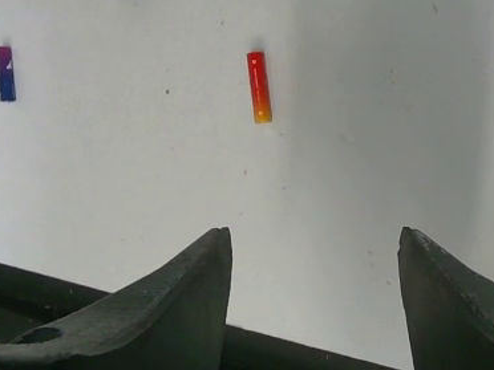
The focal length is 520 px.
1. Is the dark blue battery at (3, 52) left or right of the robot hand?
left
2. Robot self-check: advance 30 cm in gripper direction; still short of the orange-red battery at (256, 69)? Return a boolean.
false
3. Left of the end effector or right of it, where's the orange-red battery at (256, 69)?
left
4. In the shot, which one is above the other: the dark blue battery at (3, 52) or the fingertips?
the dark blue battery at (3, 52)
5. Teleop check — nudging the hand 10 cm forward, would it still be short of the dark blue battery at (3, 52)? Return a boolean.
true
